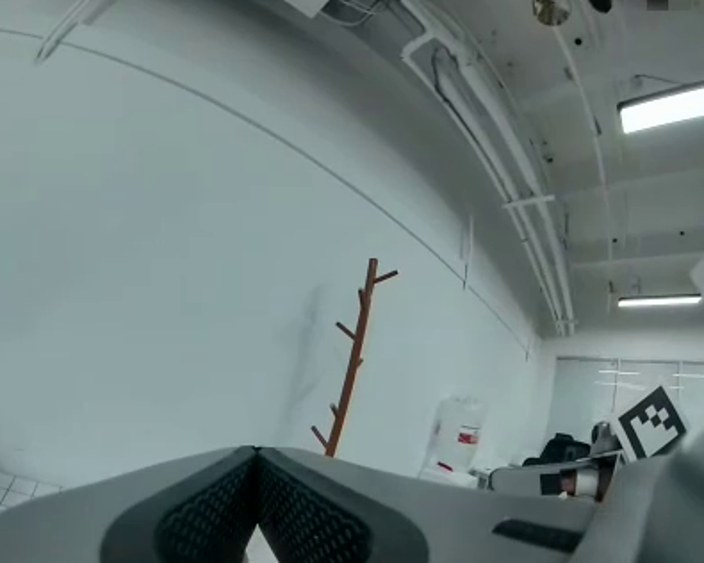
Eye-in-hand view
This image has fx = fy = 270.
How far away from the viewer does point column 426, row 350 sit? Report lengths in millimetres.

1583 millimetres

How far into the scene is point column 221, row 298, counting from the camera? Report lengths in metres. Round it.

0.75 metres

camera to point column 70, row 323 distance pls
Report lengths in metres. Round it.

0.42 metres

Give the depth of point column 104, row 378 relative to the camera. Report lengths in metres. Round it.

0.47 metres

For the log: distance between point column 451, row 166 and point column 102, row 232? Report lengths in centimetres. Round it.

244 centimetres

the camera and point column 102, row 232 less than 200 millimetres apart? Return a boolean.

false

